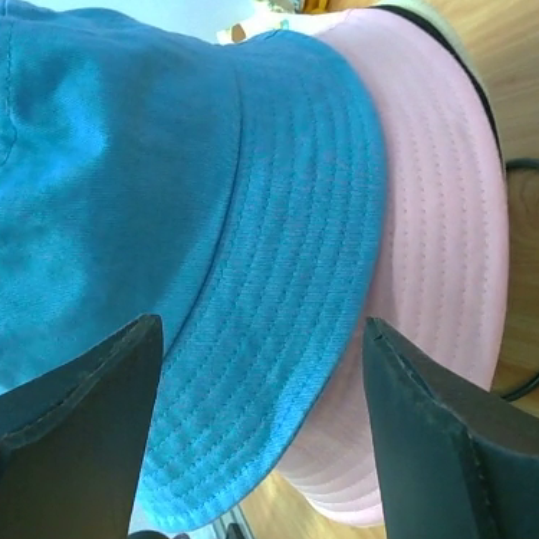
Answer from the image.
<question>Horizontal direction for moving the pink hat at (437, 289) to the blue hat at (61, 176)? (left/right)
(A) right (B) left</question>
<answer>(B)</answer>
<question>Down or up in the picture: which way must the blue hat at (61, 176) go to end up at the pink hat at (437, 289)?
(A) down (B) up</question>
<answer>(A)</answer>
<question>fingertips short of the blue hat at (61, 176) after moving the gripper 7 cm forward?
(A) Yes (B) No</question>
<answer>(B)</answer>
